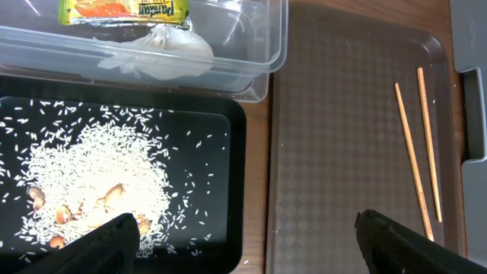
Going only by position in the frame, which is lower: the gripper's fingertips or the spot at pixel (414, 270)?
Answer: The spot at pixel (414, 270).
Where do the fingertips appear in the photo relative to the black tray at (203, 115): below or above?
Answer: Below.
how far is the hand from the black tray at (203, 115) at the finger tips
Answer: 223 mm.
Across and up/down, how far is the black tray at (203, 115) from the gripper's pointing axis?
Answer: 51 mm to the left and 37 mm down.
